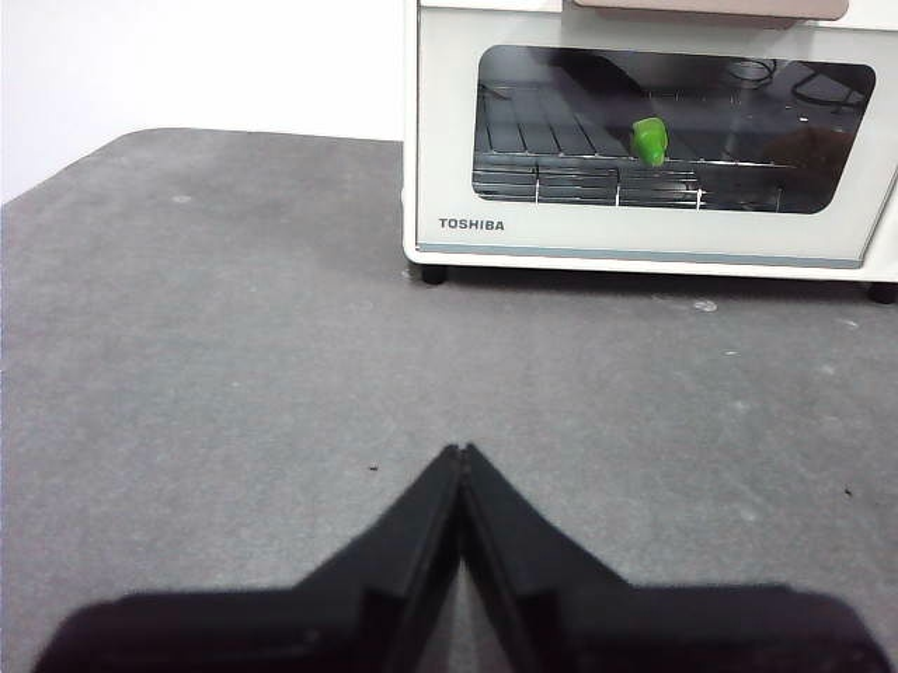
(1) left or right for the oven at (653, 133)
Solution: Right.
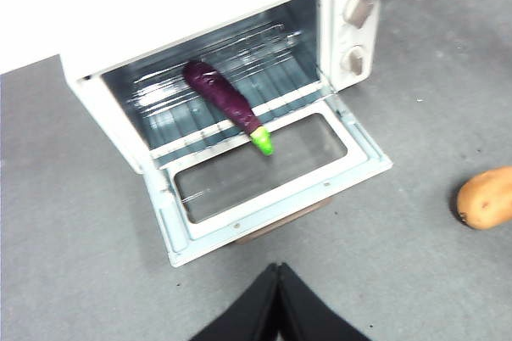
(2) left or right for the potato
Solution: Right.
